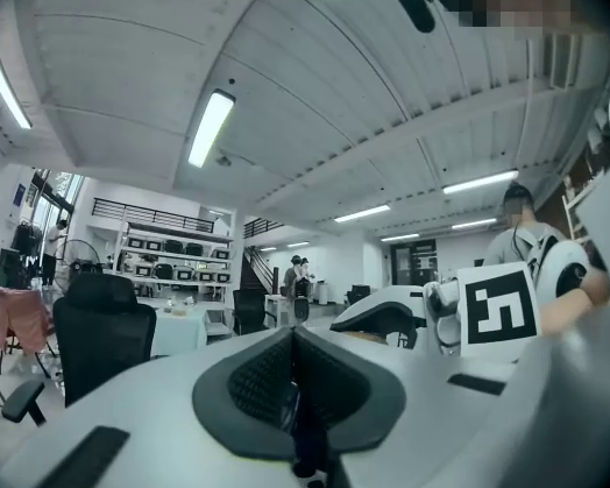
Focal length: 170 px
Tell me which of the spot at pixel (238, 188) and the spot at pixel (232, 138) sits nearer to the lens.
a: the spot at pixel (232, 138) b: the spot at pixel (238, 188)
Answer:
a: the spot at pixel (232, 138)
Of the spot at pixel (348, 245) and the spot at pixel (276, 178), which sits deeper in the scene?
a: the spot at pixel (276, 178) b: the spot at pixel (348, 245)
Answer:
b: the spot at pixel (348, 245)
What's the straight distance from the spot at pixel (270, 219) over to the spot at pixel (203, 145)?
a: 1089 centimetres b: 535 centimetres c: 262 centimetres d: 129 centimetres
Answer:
c: 262 centimetres
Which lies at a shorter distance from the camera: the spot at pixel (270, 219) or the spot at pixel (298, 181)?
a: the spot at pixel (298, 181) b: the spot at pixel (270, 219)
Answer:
a: the spot at pixel (298, 181)
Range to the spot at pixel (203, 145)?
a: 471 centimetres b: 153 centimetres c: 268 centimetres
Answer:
b: 153 centimetres
